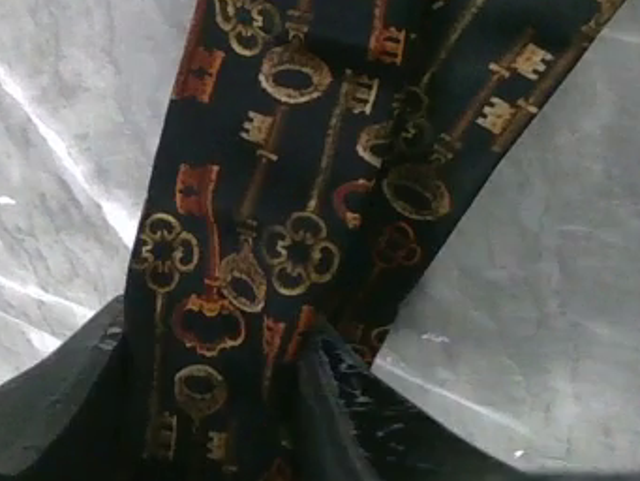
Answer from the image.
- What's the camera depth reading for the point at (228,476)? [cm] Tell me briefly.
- About 12.0 centimetres.
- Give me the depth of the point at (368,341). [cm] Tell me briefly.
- Around 14.6 centimetres.
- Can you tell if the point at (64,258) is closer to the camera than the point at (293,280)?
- nope
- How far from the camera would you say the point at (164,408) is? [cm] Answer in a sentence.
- It's about 11.9 centimetres away.
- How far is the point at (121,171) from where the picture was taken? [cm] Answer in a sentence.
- It's roughly 15.2 centimetres from the lens.
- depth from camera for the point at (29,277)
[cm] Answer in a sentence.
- I'd estimate 17.3 centimetres.
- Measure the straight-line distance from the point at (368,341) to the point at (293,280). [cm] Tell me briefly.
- Close to 3.6 centimetres.
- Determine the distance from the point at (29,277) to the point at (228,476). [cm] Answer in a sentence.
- It's about 7.7 centimetres.
